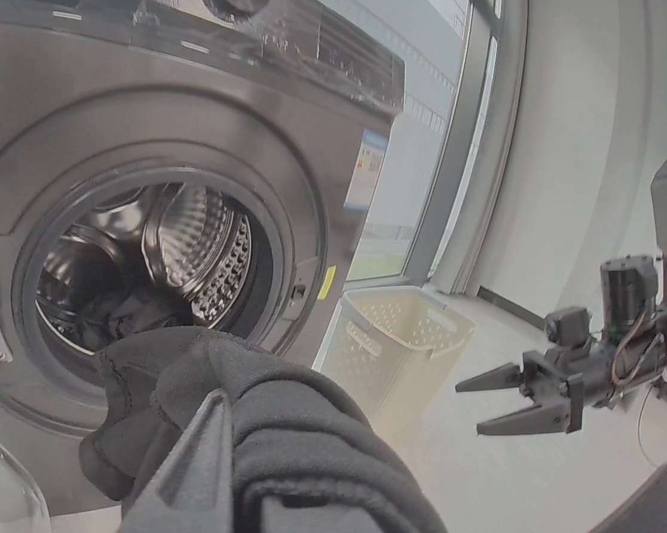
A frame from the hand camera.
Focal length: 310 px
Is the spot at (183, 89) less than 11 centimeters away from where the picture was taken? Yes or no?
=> No.
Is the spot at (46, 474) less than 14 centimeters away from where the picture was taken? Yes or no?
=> No.
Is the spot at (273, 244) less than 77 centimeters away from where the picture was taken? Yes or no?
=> Yes.
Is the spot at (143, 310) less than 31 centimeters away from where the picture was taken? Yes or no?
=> No.
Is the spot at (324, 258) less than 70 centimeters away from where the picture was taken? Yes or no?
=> Yes.
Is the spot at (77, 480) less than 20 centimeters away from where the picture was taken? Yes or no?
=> No.
